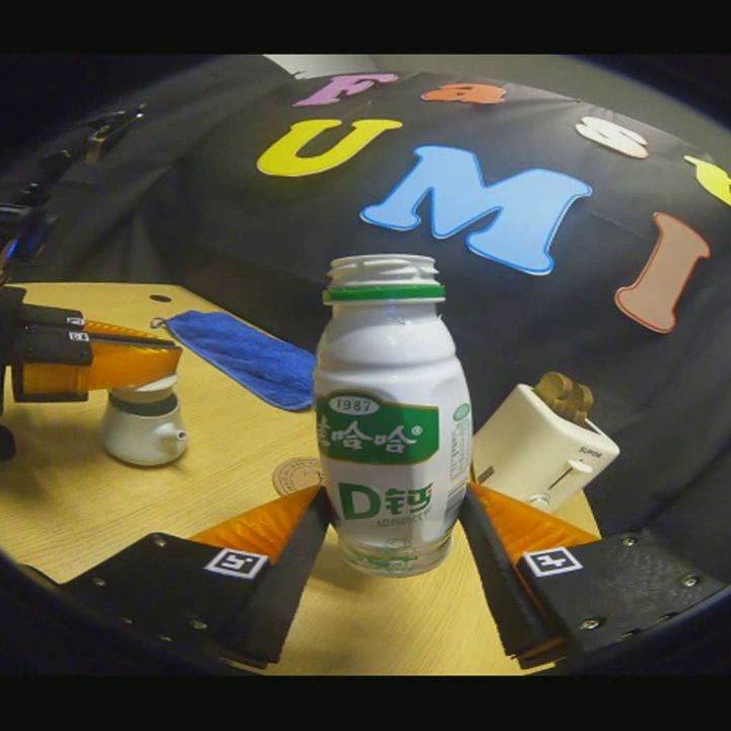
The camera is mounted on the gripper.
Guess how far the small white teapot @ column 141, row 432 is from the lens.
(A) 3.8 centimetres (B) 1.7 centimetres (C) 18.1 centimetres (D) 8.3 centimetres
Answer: C
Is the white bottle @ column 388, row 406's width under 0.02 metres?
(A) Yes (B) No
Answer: B
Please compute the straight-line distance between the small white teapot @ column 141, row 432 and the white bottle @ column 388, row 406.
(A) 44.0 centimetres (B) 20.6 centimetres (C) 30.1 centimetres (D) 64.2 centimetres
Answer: B
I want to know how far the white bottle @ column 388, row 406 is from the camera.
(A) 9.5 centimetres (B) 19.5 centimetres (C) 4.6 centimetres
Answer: A
